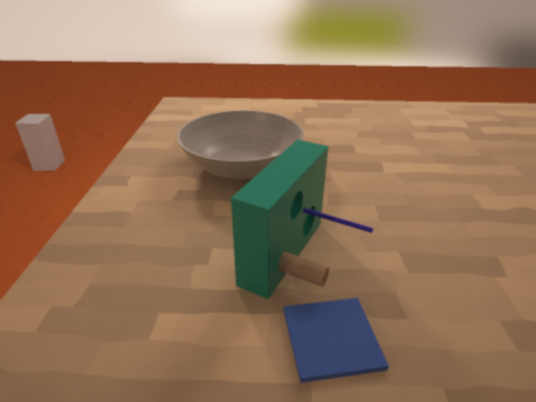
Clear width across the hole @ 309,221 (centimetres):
3.4 cm
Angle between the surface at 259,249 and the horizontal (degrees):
90°
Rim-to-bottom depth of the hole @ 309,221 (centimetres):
0.7 cm
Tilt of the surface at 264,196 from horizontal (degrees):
0°
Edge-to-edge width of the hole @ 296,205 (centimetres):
2.8 cm
